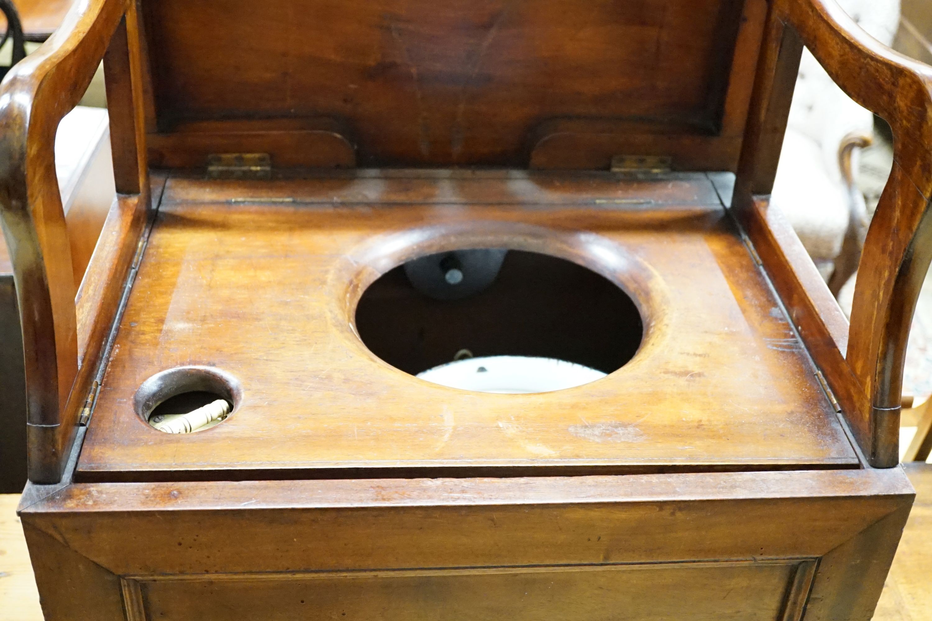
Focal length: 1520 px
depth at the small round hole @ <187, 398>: 1042 mm
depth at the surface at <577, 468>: 961 mm
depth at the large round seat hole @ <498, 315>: 1277 mm
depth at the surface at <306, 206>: 1174 mm
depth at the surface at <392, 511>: 934 mm
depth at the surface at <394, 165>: 1228 mm
